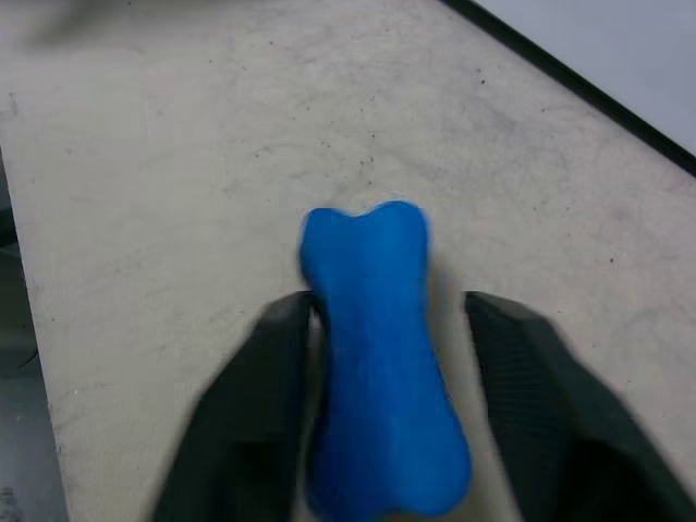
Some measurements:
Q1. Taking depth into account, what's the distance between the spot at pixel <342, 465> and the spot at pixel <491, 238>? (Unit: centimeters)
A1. 8.3

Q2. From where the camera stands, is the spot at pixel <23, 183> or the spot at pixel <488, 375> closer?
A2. spot at pixel <488, 375>

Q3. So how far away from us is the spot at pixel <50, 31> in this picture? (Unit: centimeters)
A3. 16.2

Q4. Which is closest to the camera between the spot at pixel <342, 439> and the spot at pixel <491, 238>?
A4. spot at pixel <342, 439>

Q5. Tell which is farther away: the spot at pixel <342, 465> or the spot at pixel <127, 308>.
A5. spot at pixel <127, 308>

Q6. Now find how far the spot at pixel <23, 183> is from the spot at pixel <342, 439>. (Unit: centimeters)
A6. 12.4

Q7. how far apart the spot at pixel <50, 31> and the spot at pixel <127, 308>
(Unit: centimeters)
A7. 12.4

